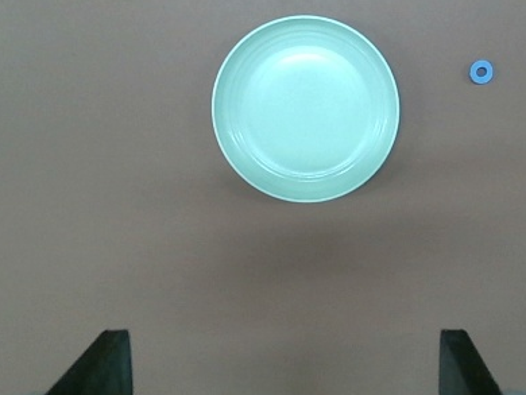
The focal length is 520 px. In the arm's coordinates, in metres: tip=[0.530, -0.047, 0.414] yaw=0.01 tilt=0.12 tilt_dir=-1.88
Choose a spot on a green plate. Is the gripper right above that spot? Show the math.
Green plate: at (305, 107)
Going straight down, the gripper lands at: (325, 121)
Offset right in the image: about -0.022 m
Offset up in the image: about 0.017 m
Image right, in the arm's axes = (cos(yaw), sin(yaw)) = (cos(0.01), sin(0.01)) = (1.000, 0.010)
Image up, in the arm's axes = (-sin(yaw), cos(yaw)) = (-0.010, 1.000)
Move = offset right * image right + offset up * image up = -0.022 * (1.000, 0.010) + 0.017 * (-0.010, 1.000) = (-0.022, 0.017) m
Goal = tip + move = (0.530, -0.047) + (-0.022, 0.017) = (0.508, -0.030) m
Distance to move = sqrt((-0.022)^2 + 0.017^2) = 0.028 m
Lined up (within 0.02 m)? 0.028 >= 0.02, so no
